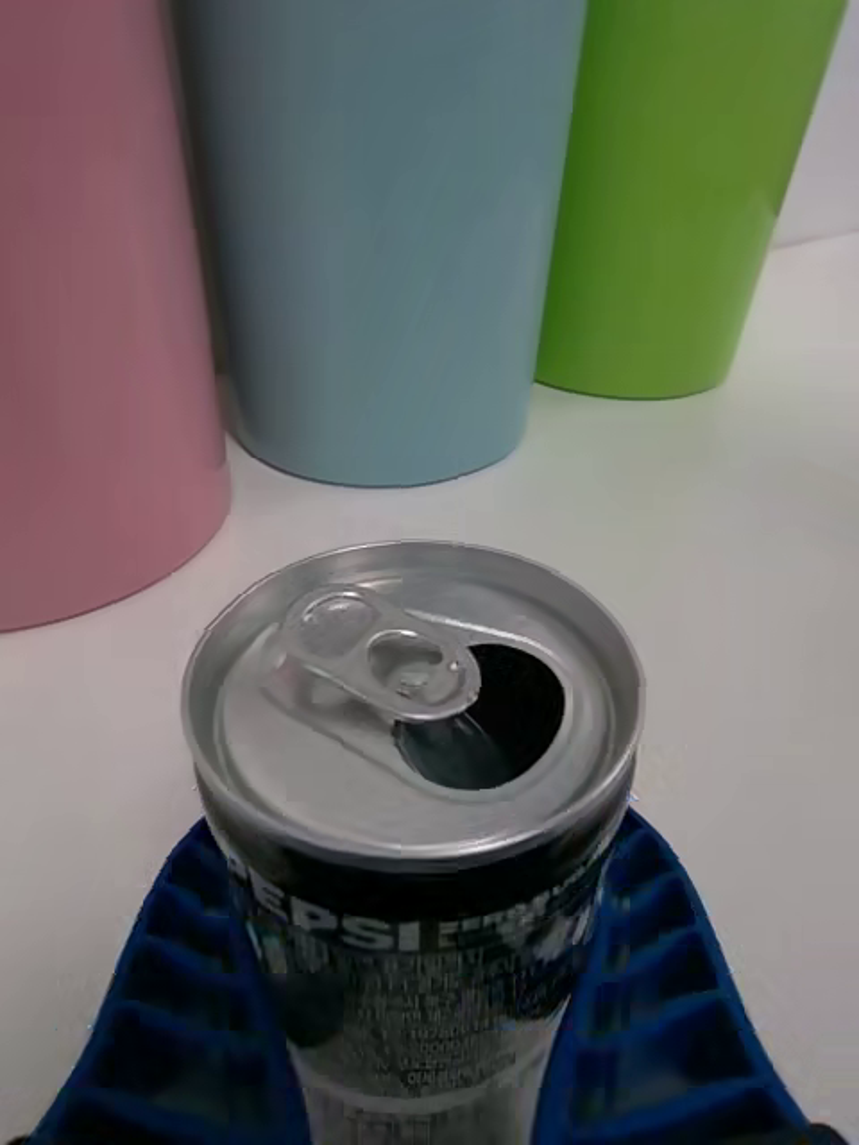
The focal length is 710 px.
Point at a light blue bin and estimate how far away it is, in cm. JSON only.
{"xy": [383, 228], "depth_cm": 24.2}
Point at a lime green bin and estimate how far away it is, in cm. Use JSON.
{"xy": [680, 156], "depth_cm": 31.1}
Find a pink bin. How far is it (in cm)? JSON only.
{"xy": [111, 442], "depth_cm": 21.8}
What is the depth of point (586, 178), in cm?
32.3
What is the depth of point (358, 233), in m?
0.243
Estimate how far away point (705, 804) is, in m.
0.186
